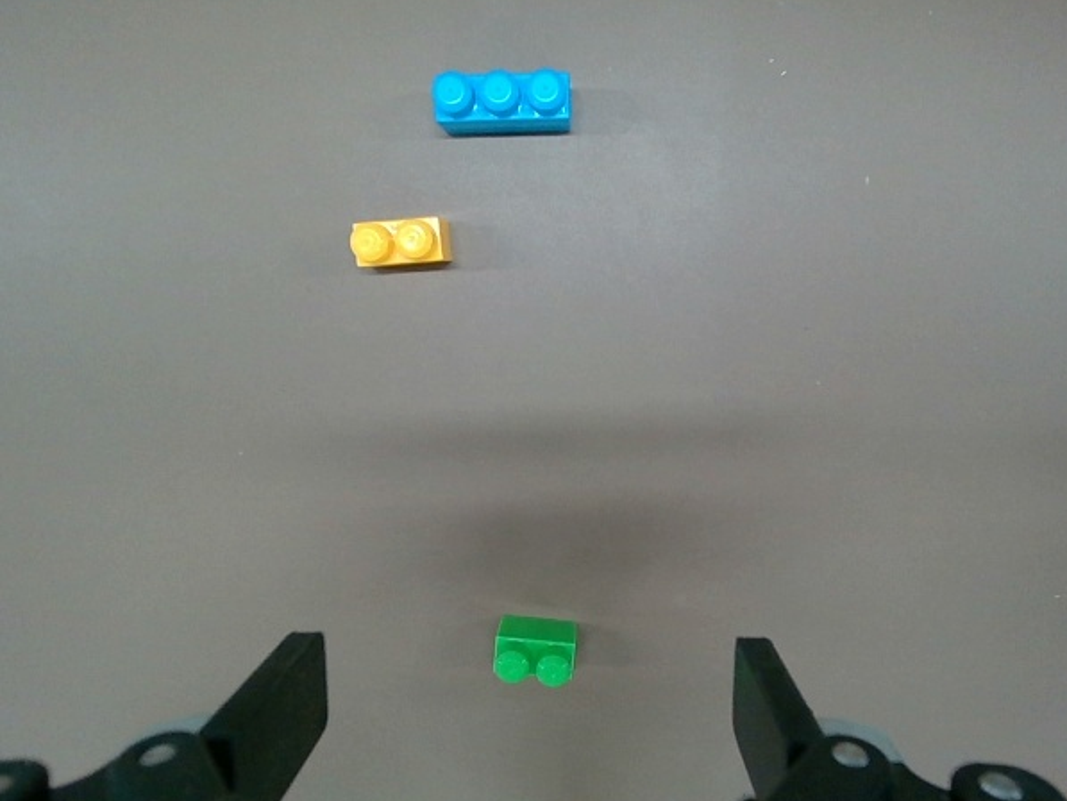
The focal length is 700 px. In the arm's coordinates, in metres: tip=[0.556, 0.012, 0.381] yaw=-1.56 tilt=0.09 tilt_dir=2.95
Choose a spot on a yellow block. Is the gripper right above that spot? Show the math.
Yellow block: pixel (379, 242)
Going straight down, the gripper lands at: (573, 381)
Offset right in the picture ≈ -0.137 m
Offset up in the picture ≈ 0.109 m
Picture right, in the arm's axes = (cos(yaw), sin(yaw)) = (cos(-1.56), sin(-1.56)) = (0.011, -1.000)
Picture up, in the arm's axes = (-sin(yaw), cos(yaw)) = (1.000, 0.011)
Move = offset right × picture right + offset up × picture up = -0.137 × (0.011, -1.000) + 0.109 × (1.000, 0.011) = (0.107, 0.138) m
Target = tip + move = (0.556, 0.012) + (0.107, 0.138) = (0.663, 0.150) m
Distance to move = √(0.107² + 0.138²) = 0.175 m
Lined up (within 0.02 m)? 0.175 ≥ 0.02, so no
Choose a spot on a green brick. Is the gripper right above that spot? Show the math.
Green brick: pixel (533, 648)
Going straight down, the gripper lands at: (573, 381)
Offset right in the picture ≈ -0.034 m
Offset up in the picture ≈ -0.203 m
Picture right, in the arm's axes = (cos(yaw), sin(yaw)) = (cos(-1.56), sin(-1.56)) = (0.011, -1.000)
Picture up, in the arm's axes = (-sin(yaw), cos(yaw)) = (1.000, 0.011)
Move = offset right × picture right + offset up × picture up = -0.034 × (0.011, -1.000) + (-0.203) × (1.000, 0.011) = (-0.203, 0.032) m
Target = tip + move = (0.556, 0.012) + (-0.203, 0.032) = (0.353, 0.044) m
Distance to move = √((-0.203)² + 0.032²) = 0.206 m
Lined up (within 0.02 m)? 0.206 ≥ 0.02, so no
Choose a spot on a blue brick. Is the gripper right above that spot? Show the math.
Blue brick: pixel (497, 102)
Going straight down, the gripper lands at: (573, 381)
Offset right in the picture ≈ -0.047 m
Offset up in the picture ≈ 0.202 m
Picture right, in the arm's axes = (cos(yaw), sin(yaw)) = (cos(-1.56), sin(-1.56)) = (0.011, -1.000)
Picture up, in the arm's axes = (-sin(yaw), cos(yaw)) = (1.000, 0.011)
Move = offset right × picture right + offset up × picture up = -0.047 × (0.011, -1.000) + 0.202 × (1.000, 0.011) = (0.201, 0.049) m
Target = tip + move = (0.556, 0.012) + (0.201, 0.049) = (0.757, 0.061) m
Distance to move = √(0.201² + 0.049²) = 0.207 m
Lined up (within 0.02 m)? 0.207 ≥ 0.02, so no
